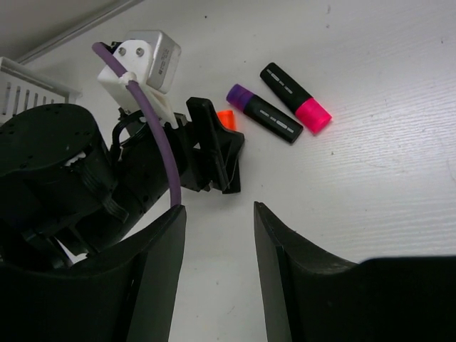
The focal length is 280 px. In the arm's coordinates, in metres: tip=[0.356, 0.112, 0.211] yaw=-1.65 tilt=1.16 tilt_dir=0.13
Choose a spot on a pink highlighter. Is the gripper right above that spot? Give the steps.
Pink highlighter: pixel (292, 94)
Spot straight below the gripper: (299, 224)
Gap right in the image ≈ 0.009 m, ignoring height (the point only appears left of the landing spot because of the viewpoint)
Gap up in the image ≈ 0.144 m
Image right, in the arm's axes = (cos(yaw), sin(yaw)) = (cos(-1.65), sin(-1.65)) = (-0.079, -0.997)
Image up, in the arm's axes = (-sin(yaw), cos(yaw)) = (0.997, -0.079)
Move = gap right · image right + gap up · image up = 0.009 · (-0.079, -0.997) + 0.144 · (0.997, -0.079) = (0.143, -0.020) m
New position = tip + move = (0.356, 0.112) + (0.143, -0.020) = (0.499, 0.092) m
Length of the move = √(0.143² + (-0.020)²) = 0.144 m
Lined up (within 0.02 m)? 0.144 ≥ 0.02, so no
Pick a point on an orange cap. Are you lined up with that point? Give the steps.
Orange cap: pixel (225, 115)
Spot straight below the gripper: (299, 224)
Gap right in the image ≈ -0.076 m
Gap up in the image ≈ 0.135 m
Image right, in the arm's axes = (cos(yaw), sin(yaw)) = (cos(-1.65), sin(-1.65)) = (-0.079, -0.997)
Image up, in the arm's axes = (-sin(yaw), cos(yaw)) = (0.997, -0.079)
Move = gap right · image right + gap up · image up = -0.076 · (-0.079, -0.997) + 0.135 · (0.997, -0.079) = (0.141, 0.065) m
New position = tip + move = (0.356, 0.112) + (0.141, 0.065) = (0.497, 0.177) m
Length of the move = √(0.141² + 0.065²) = 0.155 m
Lined up (within 0.02 m)? 0.155 ≥ 0.02, so no
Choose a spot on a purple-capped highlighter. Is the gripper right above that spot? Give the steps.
Purple-capped highlighter: pixel (274, 120)
Spot straight below the gripper: (299, 224)
Gap right in the image ≈ -0.015 m
Gap up in the image ≈ 0.118 m
Image right, in the arm's axes = (cos(yaw), sin(yaw)) = (cos(-1.65), sin(-1.65)) = (-0.079, -0.997)
Image up, in the arm's axes = (-sin(yaw), cos(yaw)) = (0.997, -0.079)
Move = gap right · image right + gap up · image up = -0.015 · (-0.079, -0.997) + 0.118 · (0.997, -0.079) = (0.119, 0.006) m
New position = tip + move = (0.356, 0.112) + (0.119, 0.006) = (0.475, 0.118) m
Length of the move = √(0.119² + 0.006²) = 0.119 m
Lined up (within 0.02 m)? 0.119 ≥ 0.02, so no
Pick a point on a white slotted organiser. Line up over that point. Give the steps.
White slotted organiser: pixel (26, 89)
Spot straight below the gripper: (299, 224)
Gap right in the image ≈ -0.380 m
Gap up in the image ≈ 0.215 m
Image right, in the arm's axes = (cos(yaw), sin(yaw)) = (cos(-1.65), sin(-1.65)) = (-0.079, -0.997)
Image up, in the arm's axes = (-sin(yaw), cos(yaw)) = (0.997, -0.079)
Move = gap right · image right + gap up · image up = -0.380 · (-0.079, -0.997) + 0.215 · (0.997, -0.079) = (0.244, 0.362) m
New position = tip + move = (0.356, 0.112) + (0.244, 0.362) = (0.600, 0.474) m
Length of the move = √(0.244² + 0.362²) = 0.437 m
Lined up before the move (within 0.02 m)? 0.437 ≥ 0.02, so no
